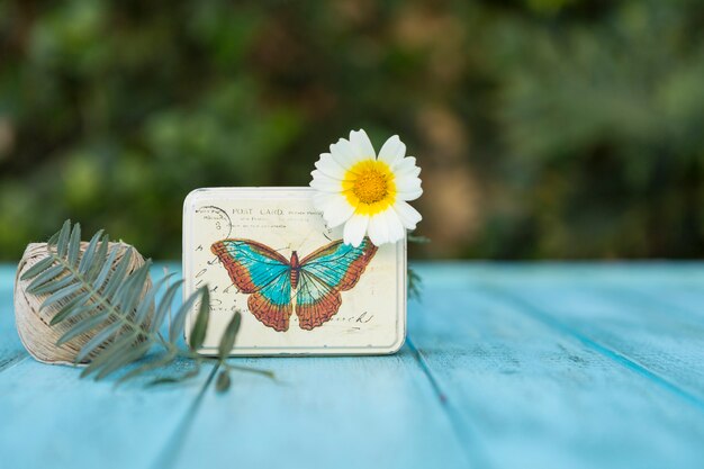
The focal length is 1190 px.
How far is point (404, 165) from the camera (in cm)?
57.1
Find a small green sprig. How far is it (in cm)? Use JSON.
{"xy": [125, 313], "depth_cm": 55.7}
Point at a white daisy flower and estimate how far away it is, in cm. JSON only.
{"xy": [368, 189], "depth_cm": 57.4}
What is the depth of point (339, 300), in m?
0.589
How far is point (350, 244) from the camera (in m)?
0.586
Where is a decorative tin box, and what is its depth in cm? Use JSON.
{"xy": [289, 276], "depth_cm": 59.1}
